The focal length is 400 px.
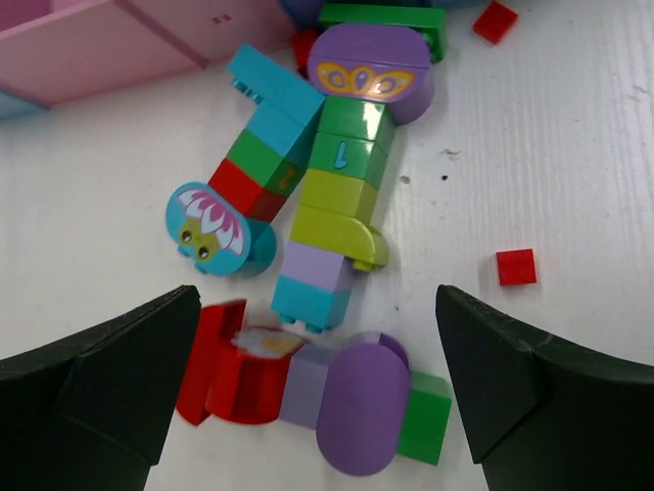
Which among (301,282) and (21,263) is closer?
(301,282)

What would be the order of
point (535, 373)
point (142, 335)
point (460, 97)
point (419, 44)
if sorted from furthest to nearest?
point (460, 97), point (419, 44), point (142, 335), point (535, 373)

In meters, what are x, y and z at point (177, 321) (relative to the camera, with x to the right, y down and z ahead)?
(-0.051, 0.023, 0.132)

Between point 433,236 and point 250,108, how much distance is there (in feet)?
0.458

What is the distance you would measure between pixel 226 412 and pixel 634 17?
26.5cm

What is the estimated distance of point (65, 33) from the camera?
0.723 feet

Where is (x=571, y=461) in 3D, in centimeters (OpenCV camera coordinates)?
(4.2, 3.7, 6.9)

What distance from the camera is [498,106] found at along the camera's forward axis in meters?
0.205

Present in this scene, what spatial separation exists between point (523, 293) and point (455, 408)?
68 millimetres

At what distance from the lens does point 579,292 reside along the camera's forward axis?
7.46 inches

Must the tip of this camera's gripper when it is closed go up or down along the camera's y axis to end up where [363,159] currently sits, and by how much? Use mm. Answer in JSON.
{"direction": "up", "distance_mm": 61}

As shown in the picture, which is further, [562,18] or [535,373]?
[562,18]

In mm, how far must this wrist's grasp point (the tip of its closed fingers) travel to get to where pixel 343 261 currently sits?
52

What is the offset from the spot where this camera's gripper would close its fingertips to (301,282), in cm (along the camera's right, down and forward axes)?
(-0.8, 0.0, 5.4)

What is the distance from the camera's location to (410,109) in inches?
8.09

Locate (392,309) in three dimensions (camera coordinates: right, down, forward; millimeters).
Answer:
(34, 32, 218)

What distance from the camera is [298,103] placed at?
0.683ft

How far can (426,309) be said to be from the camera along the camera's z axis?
21.3 cm

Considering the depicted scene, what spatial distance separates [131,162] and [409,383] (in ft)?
0.783

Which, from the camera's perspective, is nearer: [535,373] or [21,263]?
[535,373]

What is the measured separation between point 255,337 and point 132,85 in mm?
208

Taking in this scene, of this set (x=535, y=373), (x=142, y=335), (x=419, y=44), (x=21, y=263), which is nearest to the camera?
(x=535, y=373)

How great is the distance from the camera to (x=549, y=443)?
0.074 metres

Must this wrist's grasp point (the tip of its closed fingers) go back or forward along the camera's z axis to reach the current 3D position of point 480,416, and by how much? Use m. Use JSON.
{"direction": "back", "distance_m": 0.042}

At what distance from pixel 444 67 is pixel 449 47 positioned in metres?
0.011

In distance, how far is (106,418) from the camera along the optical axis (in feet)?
0.298

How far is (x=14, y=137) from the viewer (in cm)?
32.5
